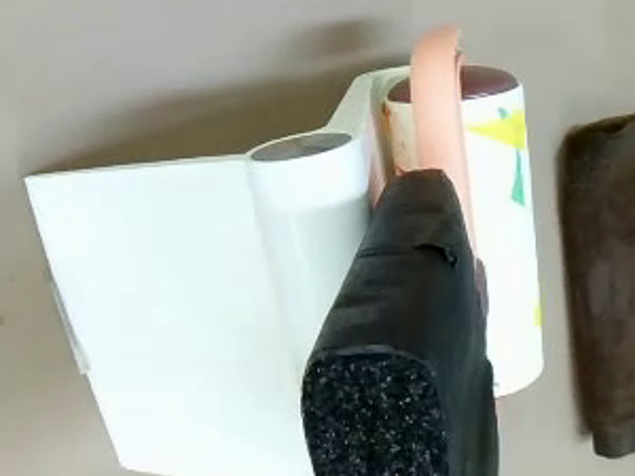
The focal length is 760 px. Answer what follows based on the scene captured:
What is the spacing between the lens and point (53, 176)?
0.213m

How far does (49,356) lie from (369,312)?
156 millimetres

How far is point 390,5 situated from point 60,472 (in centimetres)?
19.7

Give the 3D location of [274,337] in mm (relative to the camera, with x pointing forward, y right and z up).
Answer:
(194, -11, -25)

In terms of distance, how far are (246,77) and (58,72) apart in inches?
2.39

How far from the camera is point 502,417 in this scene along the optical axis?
326 millimetres

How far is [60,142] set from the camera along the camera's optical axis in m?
0.222

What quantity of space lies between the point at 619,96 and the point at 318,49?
149 millimetres

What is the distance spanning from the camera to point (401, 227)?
0.139 m

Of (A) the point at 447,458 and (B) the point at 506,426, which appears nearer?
(A) the point at 447,458

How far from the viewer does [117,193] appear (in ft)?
0.666

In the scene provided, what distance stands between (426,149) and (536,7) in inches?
5.26

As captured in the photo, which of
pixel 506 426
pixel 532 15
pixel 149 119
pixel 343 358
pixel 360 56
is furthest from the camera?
pixel 506 426

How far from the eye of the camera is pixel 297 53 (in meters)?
0.250

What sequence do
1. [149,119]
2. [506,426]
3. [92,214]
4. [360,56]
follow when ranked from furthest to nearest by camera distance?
[506,426] > [360,56] > [149,119] > [92,214]

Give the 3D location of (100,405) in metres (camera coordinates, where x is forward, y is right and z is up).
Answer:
(0.242, -0.073, -0.054)

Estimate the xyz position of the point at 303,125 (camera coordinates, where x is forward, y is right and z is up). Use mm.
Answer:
(256, -5, 38)

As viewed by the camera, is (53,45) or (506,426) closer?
(53,45)

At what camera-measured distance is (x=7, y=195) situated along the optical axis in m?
0.218

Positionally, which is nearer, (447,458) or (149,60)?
(447,458)

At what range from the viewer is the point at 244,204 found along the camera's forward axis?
18.3 centimetres

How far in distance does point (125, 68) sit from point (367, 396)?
15.7cm

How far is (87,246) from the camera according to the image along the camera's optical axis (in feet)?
0.710
